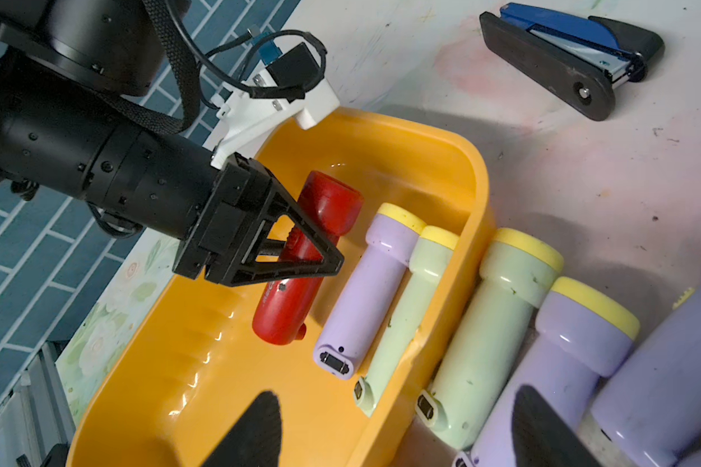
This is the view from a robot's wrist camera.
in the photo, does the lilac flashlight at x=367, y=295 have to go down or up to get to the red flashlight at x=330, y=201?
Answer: up
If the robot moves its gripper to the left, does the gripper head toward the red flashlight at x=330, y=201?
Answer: Yes
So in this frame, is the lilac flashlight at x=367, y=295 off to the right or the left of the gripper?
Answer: left
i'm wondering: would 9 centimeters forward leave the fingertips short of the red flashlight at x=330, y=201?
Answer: Yes
